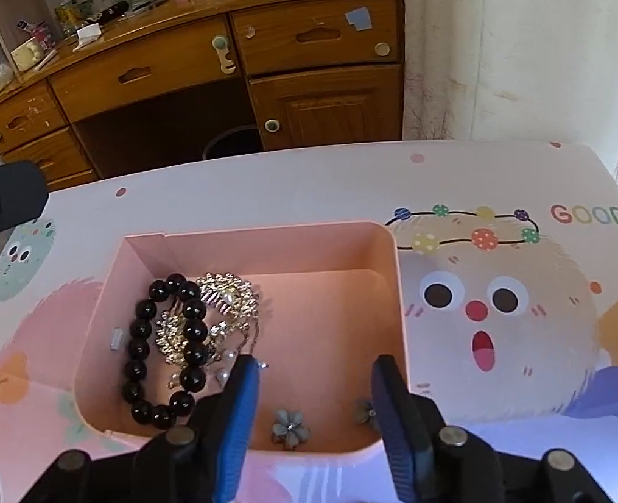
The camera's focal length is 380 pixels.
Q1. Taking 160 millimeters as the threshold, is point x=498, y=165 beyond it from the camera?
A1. yes

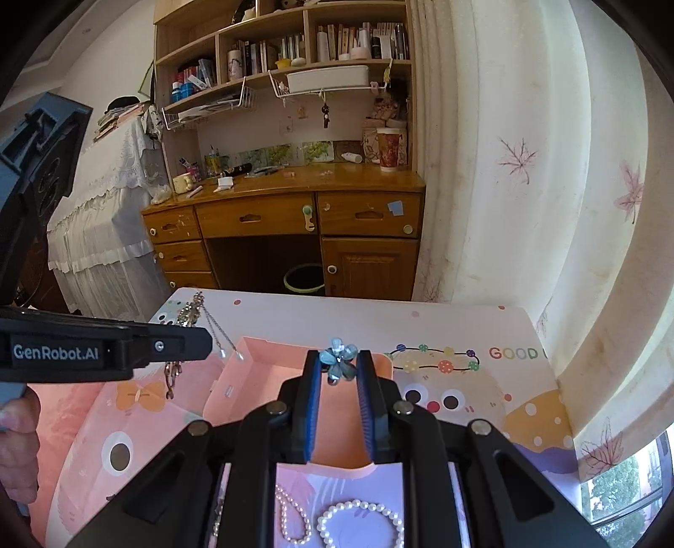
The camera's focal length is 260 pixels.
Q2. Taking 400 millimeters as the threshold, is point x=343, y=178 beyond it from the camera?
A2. yes

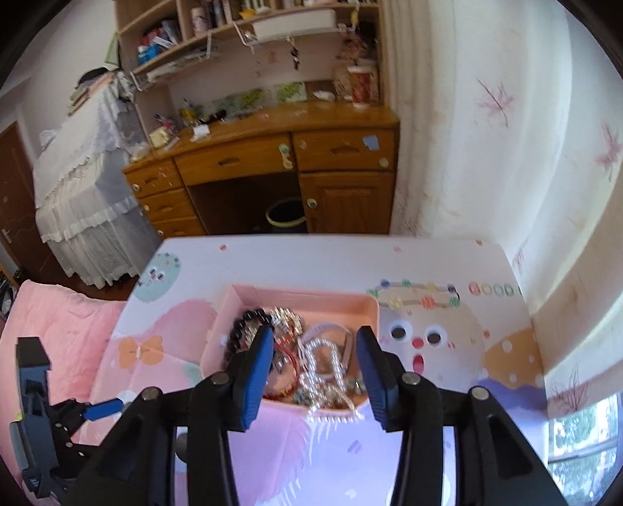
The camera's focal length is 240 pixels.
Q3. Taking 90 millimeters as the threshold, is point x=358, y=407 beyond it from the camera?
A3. yes

